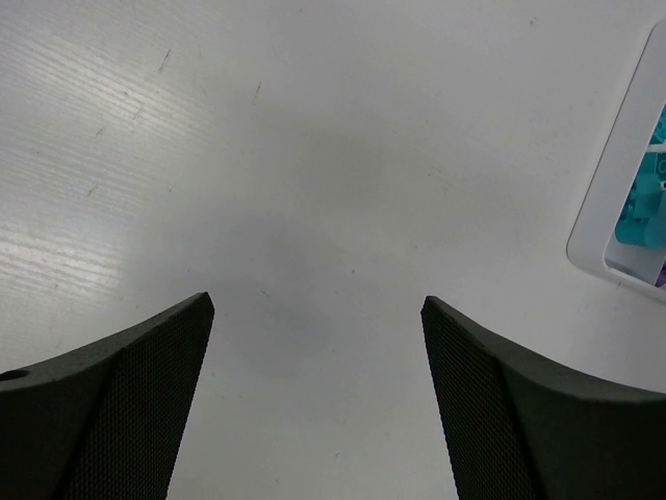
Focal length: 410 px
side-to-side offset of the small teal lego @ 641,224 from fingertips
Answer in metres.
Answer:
That's 0.324 m right.
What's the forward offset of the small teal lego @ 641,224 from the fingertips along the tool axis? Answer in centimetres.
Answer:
About 21.1 cm along the axis.
